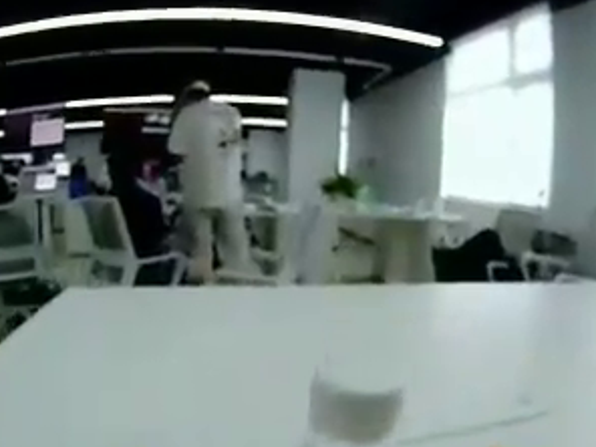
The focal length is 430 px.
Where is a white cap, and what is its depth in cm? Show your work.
Location: (355, 407)
Edge pixels: (310, 404), (400, 409)
Size in pixels = √((400 - 310)² + (409 - 404)²) = 90 px
Real size ≈ 3.0 cm
Distance = focal length × real size / size in pixels = 430 × 3.0 / 90 = 14.3 cm
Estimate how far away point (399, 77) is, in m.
5.34
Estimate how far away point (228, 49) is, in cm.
461.0
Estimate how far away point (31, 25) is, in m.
2.85
